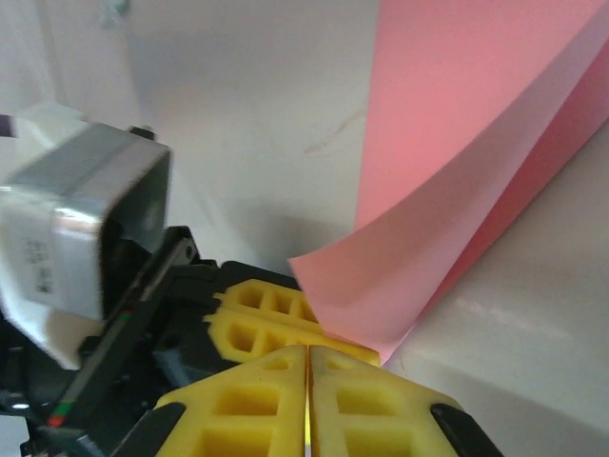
sensor-to-spot at pixel [601, 126] distance: 79 mm
estimated depth of the spot at pixel [301, 138]: 159 mm
camera distance difference the spot at pixel [248, 141] vs the spot at pixel [558, 92]: 109 mm
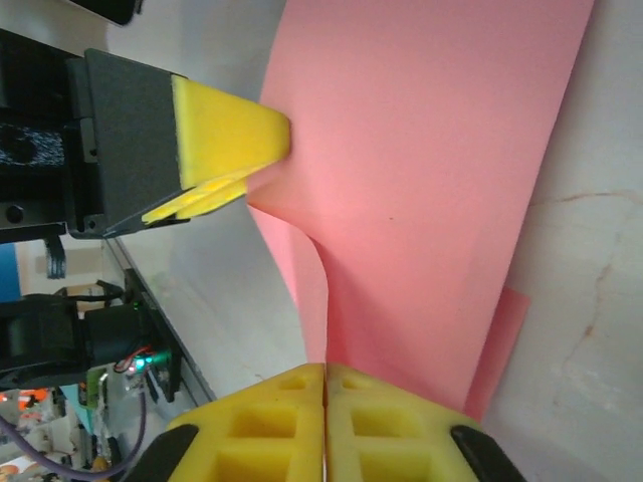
sensor-to-spot at pixel [459, 365] distance: 123 mm
estimated depth of the spot at pixel [338, 46]: 147 mm
camera distance difference the spot at pixel [86, 403] vs the spot at pixel [160, 147]: 676 mm
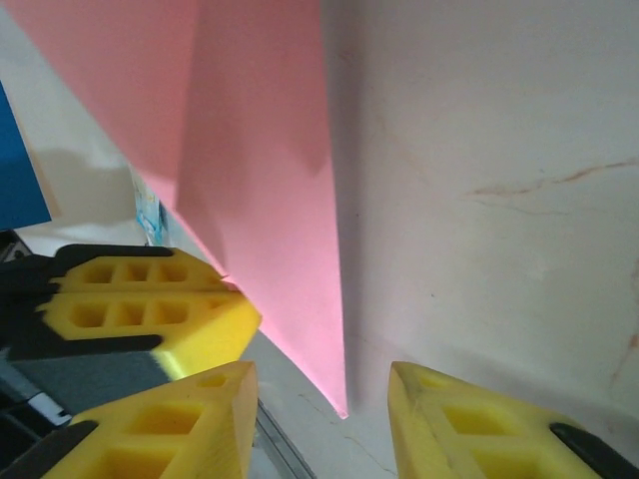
sensor-to-spot at pixel [70, 358] distance: 105 mm
estimated depth of the spot at pixel [189, 388]: 75 mm
camera distance difference the spot at pixel [167, 337] vs the spot at pixel [609, 191]: 43 mm
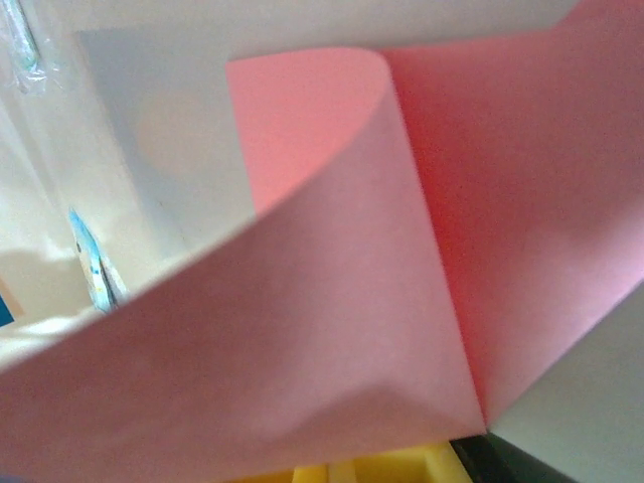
sensor-to-spot at pixel [111, 182] distance: 231 mm
estimated depth of the spot at pixel [16, 77]: 273 mm
camera distance difference the spot at pixel [81, 178] vs the spot at pixel [197, 212]: 195 mm
